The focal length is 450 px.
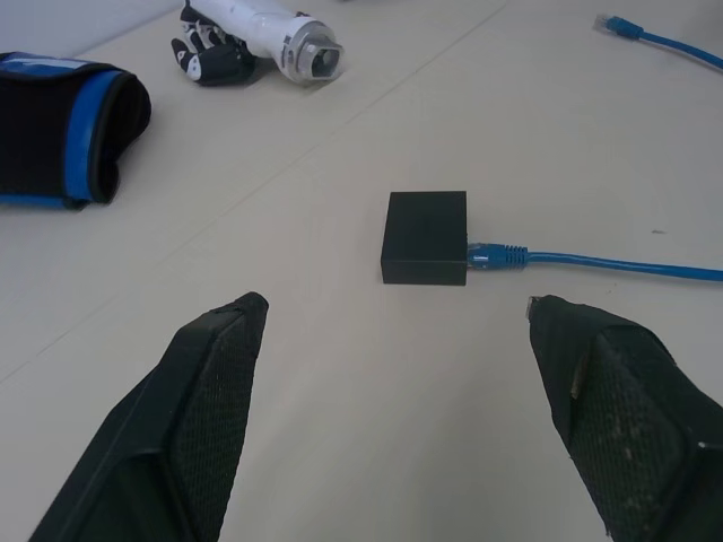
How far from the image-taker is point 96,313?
0.26m

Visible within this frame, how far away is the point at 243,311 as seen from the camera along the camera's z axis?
0.292ft

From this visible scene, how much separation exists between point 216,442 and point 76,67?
367 millimetres

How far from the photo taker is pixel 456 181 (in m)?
0.28

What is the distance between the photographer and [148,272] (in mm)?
279

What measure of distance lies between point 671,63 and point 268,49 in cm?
33.1

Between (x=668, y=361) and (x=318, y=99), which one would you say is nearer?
(x=668, y=361)

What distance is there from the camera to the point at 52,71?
0.32 m

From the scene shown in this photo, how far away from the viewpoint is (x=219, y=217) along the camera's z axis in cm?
30.1

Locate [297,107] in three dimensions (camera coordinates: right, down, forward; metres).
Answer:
(-0.054, -0.142, 0.381)

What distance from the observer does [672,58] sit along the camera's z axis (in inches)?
13.93

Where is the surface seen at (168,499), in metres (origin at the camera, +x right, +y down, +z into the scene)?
(-0.026, 0.030, 0.059)

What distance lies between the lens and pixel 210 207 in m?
0.31

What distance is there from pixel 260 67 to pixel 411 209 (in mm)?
284

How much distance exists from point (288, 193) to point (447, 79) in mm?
181

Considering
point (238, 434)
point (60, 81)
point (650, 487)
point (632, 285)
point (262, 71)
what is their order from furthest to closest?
1. point (262, 71)
2. point (60, 81)
3. point (632, 285)
4. point (238, 434)
5. point (650, 487)

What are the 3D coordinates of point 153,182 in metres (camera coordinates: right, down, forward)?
(-0.158, -0.070, 0.337)

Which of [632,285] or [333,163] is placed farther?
[333,163]

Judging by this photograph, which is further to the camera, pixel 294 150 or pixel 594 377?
pixel 294 150

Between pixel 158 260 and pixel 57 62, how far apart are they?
19.6cm

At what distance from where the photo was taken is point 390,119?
350 mm

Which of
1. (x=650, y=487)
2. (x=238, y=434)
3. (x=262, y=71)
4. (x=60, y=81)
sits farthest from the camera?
(x=262, y=71)

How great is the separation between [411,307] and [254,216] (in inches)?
5.06
